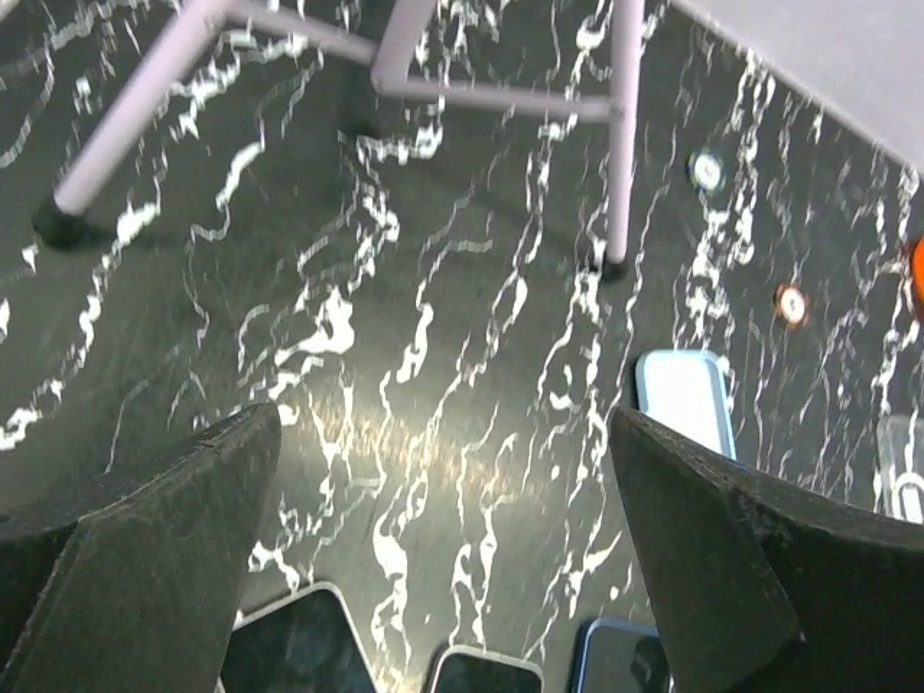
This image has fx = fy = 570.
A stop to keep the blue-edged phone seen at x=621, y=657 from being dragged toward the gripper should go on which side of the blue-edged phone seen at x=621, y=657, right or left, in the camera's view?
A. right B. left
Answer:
B. left
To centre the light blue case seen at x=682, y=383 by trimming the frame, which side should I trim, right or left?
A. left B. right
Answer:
A. left
